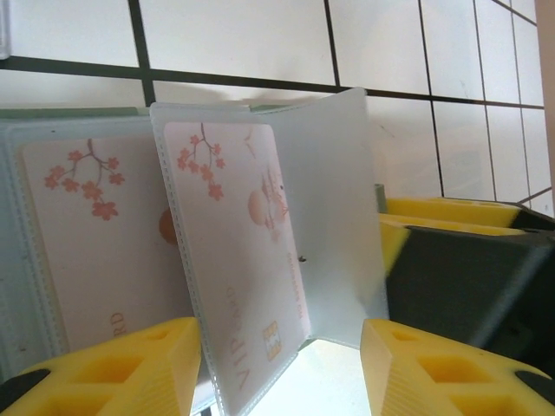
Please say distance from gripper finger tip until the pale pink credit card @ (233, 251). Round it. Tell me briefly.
Estimated at 1in.
